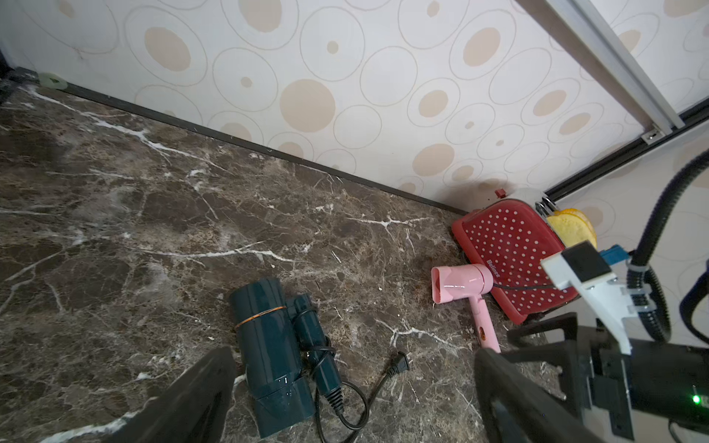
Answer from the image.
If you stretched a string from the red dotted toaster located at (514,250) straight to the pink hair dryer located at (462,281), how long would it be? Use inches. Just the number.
6.3
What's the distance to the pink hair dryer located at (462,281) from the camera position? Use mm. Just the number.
524
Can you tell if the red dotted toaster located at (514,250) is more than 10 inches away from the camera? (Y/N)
Y.
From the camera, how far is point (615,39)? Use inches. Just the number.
15.5
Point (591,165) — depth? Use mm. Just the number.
688
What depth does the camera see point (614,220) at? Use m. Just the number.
0.651
